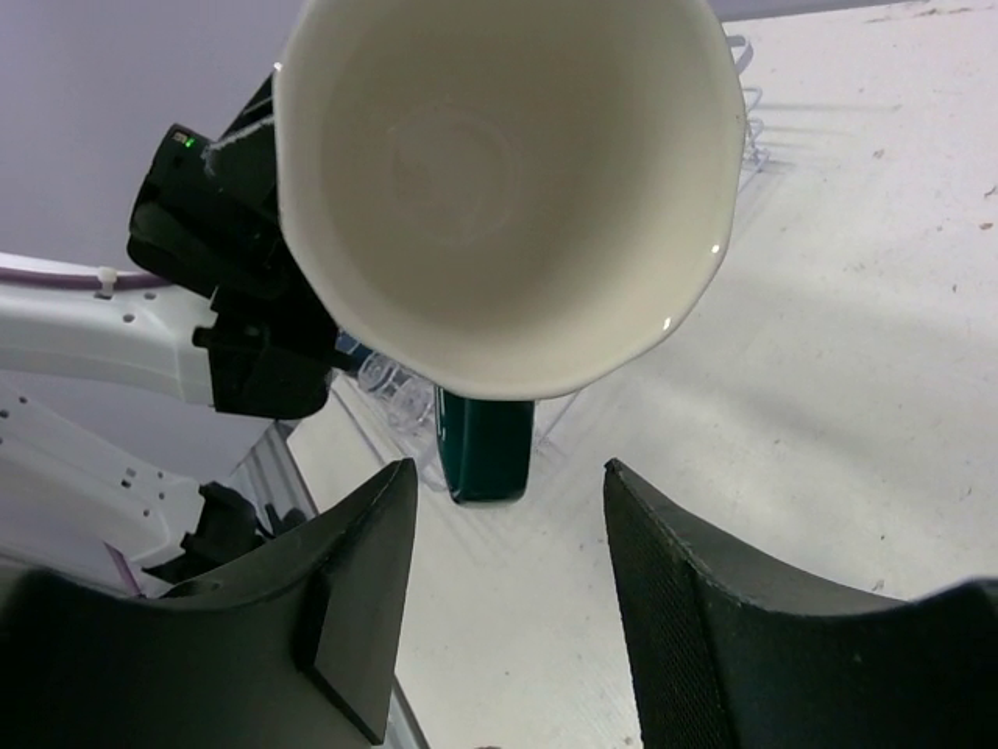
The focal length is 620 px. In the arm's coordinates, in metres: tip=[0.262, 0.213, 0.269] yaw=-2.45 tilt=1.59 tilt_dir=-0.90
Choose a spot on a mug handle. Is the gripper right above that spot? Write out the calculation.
Mug handle: at (484, 436)
Where the gripper would land: (505, 458)
Gap right in the picture ≈ 0.006 m (as if seen from straight overhead; perspective puts the point's pixel left of the landing spot)
Gap up in the picture ≈ -0.006 m (as if seen from straight overhead; perspective puts the point's pixel above the landing spot)
Picture right, in the arm's axes = (cos(yaw), sin(yaw)) = (cos(-2.45), sin(-2.45)) = (-0.770, -0.638)
Picture up, in the arm's axes = (-sin(yaw), cos(yaw)) = (0.638, -0.770)
Move = gap right * picture right + gap up * picture up = 0.006 * (-0.770, -0.638) + (-0.006) * (0.638, -0.770) = (-0.008, 0.001) m
Target = tip + move = (0.262, 0.213) + (-0.008, 0.001) = (0.254, 0.214) m
Length of the move = sqrt((-0.008)^2 + 0.001^2) = 0.008 m
Lined up (within 0.02 m)? 0.008 < 0.02, so yes
